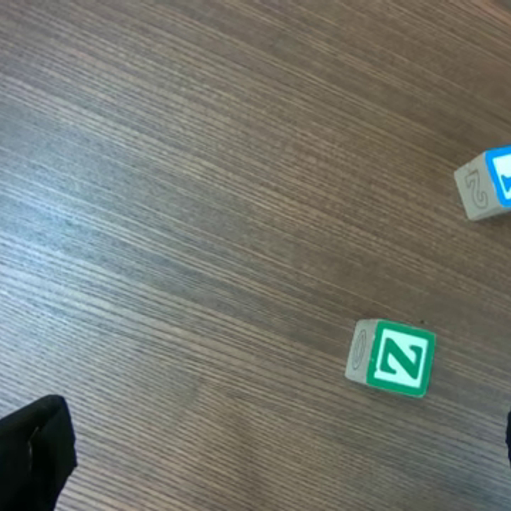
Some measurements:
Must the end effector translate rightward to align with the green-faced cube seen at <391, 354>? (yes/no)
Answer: Yes.
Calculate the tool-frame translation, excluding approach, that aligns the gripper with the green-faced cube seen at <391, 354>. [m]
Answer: 0.042 m right, 0.059 m down.
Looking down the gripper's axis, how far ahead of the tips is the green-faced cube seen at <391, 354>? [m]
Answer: 0.097 m.
